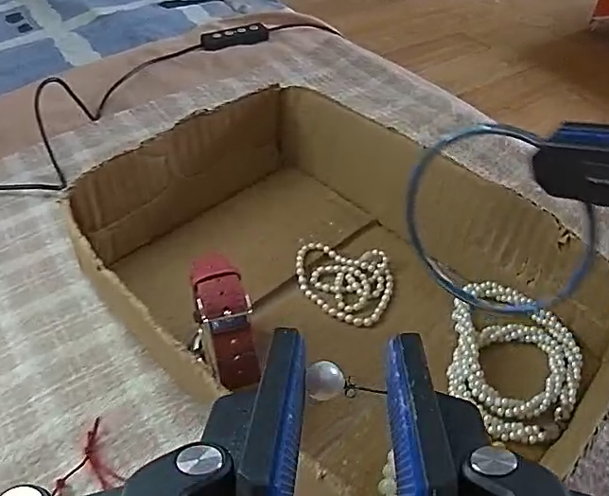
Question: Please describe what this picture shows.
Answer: A gripper with black and blue fingers is positioned over an open box on a checked cloth, with strands of pearl-like beads and an item with a red strap inside the box.

Question: Judging from the image, how far is the pearl earring near (323,380) from the pearls near (515,362), in cm?
Answer: 16.9

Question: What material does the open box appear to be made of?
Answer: The box appears to be made of brown cardboard.

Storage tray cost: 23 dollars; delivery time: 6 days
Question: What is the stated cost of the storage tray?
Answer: The stated cost of the storage tray is 23 dollars.

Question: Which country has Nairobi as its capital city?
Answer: Nairobi is the capital city of Kenya.

Question: the depth at the pearl earring near (323,380), in cm?
Answer: 13.9

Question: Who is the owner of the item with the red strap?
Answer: The photo cannot show that.

Question: how far is point (384,84) from point (237,229) in real life
[cm]
Answer: 21.0

